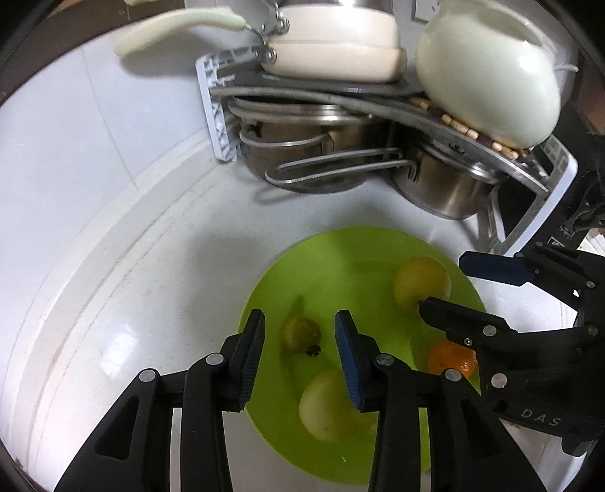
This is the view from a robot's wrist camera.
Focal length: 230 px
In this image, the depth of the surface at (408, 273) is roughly 16.5 centimetres.
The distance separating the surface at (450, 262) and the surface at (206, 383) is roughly 22.3 centimetres.
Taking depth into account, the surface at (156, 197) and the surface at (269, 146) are 17.2 centimetres apart.
